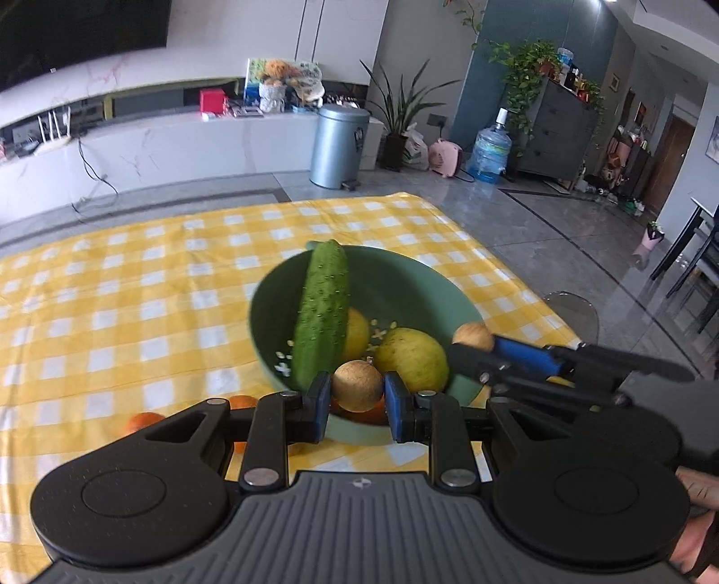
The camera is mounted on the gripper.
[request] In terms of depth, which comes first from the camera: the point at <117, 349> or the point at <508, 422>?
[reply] point at <508, 422>
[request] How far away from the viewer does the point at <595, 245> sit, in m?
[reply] 1.94
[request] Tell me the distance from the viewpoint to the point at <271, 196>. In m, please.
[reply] 1.44
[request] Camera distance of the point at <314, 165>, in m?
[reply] 1.59
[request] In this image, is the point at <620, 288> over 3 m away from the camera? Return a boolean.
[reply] false
